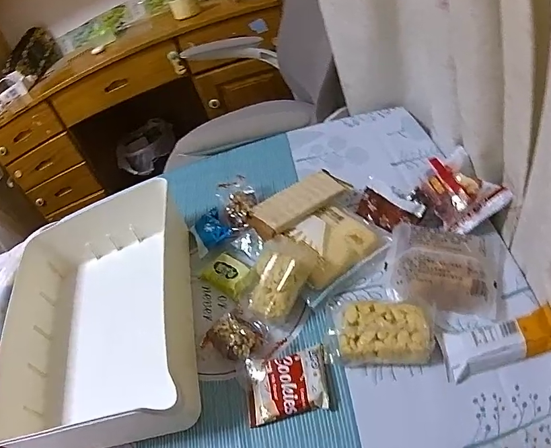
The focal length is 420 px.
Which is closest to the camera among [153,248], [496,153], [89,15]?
[496,153]

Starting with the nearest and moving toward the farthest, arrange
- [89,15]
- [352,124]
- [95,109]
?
[352,124] < [95,109] < [89,15]

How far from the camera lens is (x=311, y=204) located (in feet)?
1.597

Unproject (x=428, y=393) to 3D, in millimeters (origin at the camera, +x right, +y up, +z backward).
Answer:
(142, -150, -335)

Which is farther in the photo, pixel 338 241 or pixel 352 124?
pixel 352 124

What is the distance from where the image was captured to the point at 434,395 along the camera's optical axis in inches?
13.10

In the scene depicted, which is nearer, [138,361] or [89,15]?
[138,361]

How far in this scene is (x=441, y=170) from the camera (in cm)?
45.2

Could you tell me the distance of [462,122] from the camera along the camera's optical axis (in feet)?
1.440

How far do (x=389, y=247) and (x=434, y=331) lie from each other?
11.4cm

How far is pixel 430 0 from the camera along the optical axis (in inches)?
15.25

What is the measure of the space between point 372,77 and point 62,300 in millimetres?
588

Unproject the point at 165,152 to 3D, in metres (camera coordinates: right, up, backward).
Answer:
(-0.472, 0.329, -1.753)

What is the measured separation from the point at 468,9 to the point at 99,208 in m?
0.495

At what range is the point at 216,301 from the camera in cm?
47.4

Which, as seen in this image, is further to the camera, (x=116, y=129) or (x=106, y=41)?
(x=116, y=129)

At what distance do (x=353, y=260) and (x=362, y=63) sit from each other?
36.0cm

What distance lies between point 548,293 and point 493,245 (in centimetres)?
10.1

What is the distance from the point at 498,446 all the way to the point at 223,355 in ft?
0.919

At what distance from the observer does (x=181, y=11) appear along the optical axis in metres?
1.250

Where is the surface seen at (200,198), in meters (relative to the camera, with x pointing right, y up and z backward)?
(-0.112, 0.040, -0.616)

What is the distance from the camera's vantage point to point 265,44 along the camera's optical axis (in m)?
1.234

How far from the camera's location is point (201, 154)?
27.00 inches
